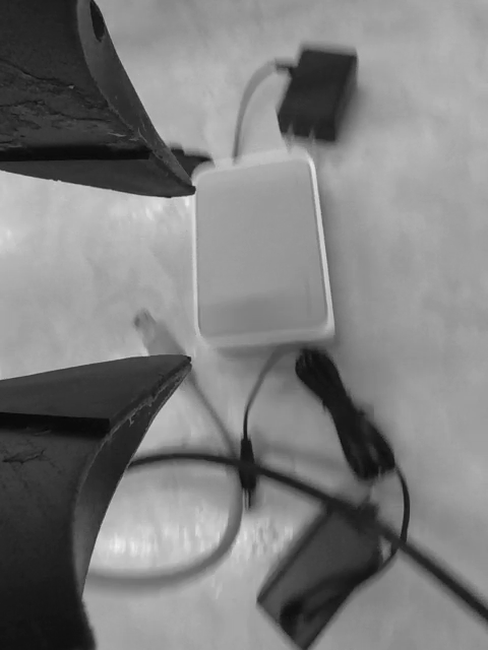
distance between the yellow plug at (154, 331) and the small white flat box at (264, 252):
8 cm.
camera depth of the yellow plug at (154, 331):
25 cm.
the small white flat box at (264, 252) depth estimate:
23 cm.
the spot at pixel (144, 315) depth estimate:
25 cm.
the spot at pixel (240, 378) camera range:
24 cm.
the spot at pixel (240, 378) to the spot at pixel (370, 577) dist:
10 cm.
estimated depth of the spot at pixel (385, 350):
22 cm.
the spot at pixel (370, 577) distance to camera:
17 cm.
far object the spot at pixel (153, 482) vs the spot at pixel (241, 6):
The spot at pixel (241, 6).
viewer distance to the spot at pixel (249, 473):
22 cm.
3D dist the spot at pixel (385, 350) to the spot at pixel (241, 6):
26 cm.
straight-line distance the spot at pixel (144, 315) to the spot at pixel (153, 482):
9 cm.
